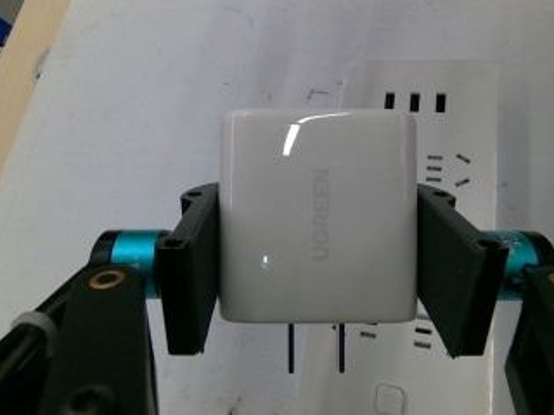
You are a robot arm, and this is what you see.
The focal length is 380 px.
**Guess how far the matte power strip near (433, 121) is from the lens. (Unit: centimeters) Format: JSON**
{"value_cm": 20.9}

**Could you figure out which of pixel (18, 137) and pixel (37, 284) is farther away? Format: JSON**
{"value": "pixel (18, 137)"}

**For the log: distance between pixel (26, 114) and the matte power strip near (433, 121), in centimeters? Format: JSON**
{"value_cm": 33.6}

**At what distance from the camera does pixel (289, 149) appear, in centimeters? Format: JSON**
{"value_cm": 8.0}

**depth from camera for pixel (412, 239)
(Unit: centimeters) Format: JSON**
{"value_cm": 8.1}

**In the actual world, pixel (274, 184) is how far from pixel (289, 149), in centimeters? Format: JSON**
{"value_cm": 0.8}

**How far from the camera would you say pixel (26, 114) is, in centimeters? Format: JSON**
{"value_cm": 33.4}

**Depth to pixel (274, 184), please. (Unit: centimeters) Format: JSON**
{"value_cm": 7.9}

